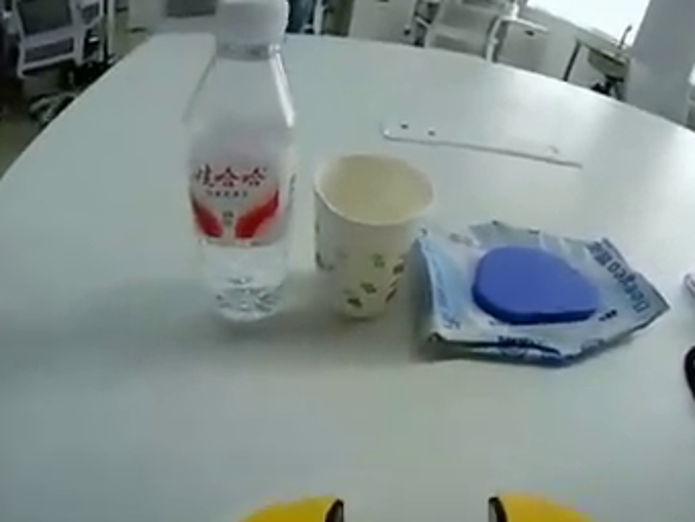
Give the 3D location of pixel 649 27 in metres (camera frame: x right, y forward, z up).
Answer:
(2.132, 2.314, 1.866)

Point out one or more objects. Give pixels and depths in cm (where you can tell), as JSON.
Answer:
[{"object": "clear water bottle", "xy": [242, 162]}, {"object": "table", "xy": [37, 418]}, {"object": "cream paper cup", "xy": [368, 232], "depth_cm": 21.0}]

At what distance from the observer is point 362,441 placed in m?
0.20

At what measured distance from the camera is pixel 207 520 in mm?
159

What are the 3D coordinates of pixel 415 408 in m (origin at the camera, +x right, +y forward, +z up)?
(0.035, 0.218, -0.078)

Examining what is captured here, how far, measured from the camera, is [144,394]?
20.5 centimetres

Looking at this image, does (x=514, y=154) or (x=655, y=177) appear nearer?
(x=514, y=154)

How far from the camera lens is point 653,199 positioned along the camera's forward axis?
0.51 meters

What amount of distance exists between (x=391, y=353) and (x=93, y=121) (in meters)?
0.48

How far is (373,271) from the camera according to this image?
233mm

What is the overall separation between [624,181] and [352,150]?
407 mm

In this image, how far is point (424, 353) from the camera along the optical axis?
248mm

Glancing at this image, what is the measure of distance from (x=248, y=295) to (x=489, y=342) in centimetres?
14.8

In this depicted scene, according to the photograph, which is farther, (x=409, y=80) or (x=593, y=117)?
(x=593, y=117)

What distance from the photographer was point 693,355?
0.26 metres

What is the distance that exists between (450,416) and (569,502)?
0.267ft

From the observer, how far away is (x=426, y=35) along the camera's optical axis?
2684 mm

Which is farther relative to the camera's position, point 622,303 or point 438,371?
point 622,303
